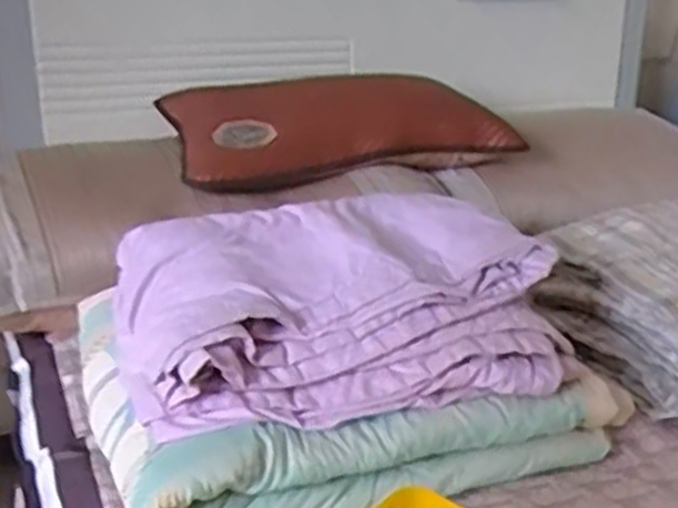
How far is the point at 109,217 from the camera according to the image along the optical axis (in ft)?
3.42

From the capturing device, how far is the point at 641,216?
3.548 ft

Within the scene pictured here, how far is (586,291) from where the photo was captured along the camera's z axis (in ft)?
3.37

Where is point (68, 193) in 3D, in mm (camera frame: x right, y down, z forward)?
(-330, -74, 1053)

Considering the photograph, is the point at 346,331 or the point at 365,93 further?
the point at 365,93

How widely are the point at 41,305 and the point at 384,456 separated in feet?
1.53

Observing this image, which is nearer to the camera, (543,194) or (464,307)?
(464,307)

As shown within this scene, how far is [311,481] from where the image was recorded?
756 millimetres

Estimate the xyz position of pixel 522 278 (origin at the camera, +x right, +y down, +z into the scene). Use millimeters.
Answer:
(188, 26, 861)

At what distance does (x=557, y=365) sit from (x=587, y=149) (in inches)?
26.43

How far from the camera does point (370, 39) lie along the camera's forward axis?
54.99 inches

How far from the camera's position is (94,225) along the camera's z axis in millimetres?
1034

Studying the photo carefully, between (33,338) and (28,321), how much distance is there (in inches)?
0.98

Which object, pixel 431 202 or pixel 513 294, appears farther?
pixel 431 202

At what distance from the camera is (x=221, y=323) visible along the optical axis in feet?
2.63

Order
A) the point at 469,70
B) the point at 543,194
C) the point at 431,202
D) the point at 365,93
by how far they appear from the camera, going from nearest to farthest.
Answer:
the point at 431,202, the point at 365,93, the point at 543,194, the point at 469,70

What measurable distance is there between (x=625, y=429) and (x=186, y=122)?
0.69 metres

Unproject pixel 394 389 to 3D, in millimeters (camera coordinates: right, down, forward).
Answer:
(52, 126, 786)

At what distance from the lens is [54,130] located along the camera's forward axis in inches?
47.34

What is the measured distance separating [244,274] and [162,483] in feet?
0.76

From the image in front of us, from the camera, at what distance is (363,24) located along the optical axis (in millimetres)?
1366

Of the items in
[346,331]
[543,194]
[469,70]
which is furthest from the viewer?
[469,70]

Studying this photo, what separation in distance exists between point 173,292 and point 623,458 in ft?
1.61
